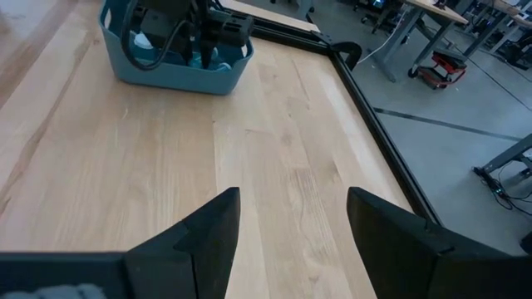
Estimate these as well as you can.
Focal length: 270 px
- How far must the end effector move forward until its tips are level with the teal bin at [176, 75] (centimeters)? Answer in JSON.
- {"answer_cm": 29.8}
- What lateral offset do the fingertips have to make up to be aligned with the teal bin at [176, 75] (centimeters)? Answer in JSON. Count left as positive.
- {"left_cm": 14.0}
